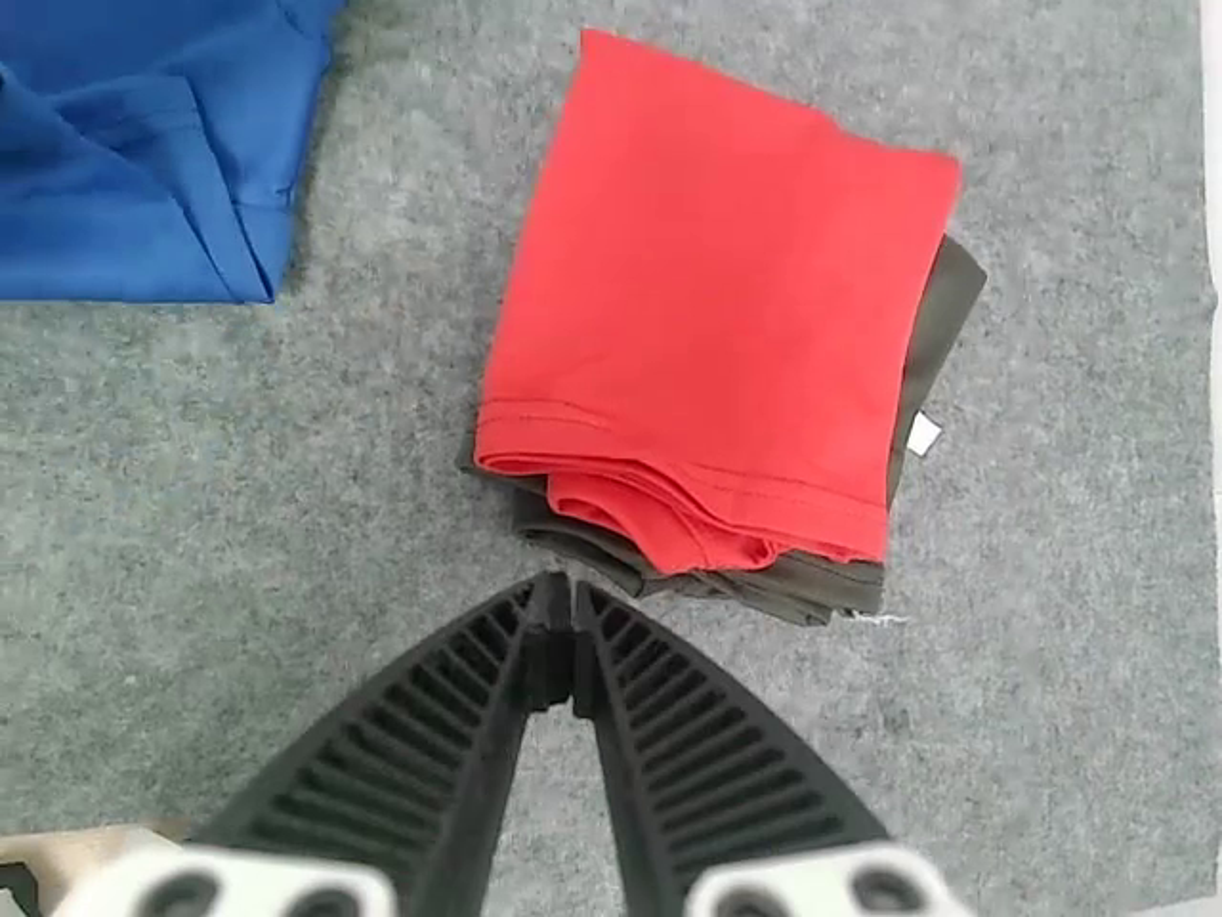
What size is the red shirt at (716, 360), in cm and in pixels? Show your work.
Physical span ≈ 18.6 cm
Opposite edges: (641, 594), (799, 105)
Apparent span = √((799 − 641)² + (594 − 105)²) = 514 px
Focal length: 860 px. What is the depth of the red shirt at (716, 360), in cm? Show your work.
Distance = focal length × physical span ÷ apparent span = 860 × 18.6 ÷ 514 = 31.1 cm
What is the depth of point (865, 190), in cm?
30.5
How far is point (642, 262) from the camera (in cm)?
28.5
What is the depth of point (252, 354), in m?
0.274
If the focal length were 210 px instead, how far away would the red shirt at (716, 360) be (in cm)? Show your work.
Distance = focal length × physical span ÷ apparent span = 210 × 18.6 ÷ 514 = 7.6 cm
